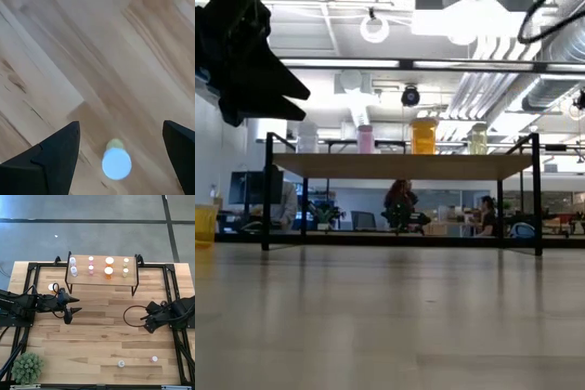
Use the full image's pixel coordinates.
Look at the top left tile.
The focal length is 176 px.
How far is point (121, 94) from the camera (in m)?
0.217
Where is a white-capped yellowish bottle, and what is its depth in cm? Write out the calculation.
Location: (115, 159)
Edges: (101, 163), (129, 156)
Size in the image = √((129 − 101)² + (163 − 156)²) = 29 px
True size ≈ 2.5 cm
Depth = focal length × true size / size in the image = 176 × 2.5 / 29 = 15.2 cm
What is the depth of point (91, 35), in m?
0.218
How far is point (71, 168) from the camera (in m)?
0.088
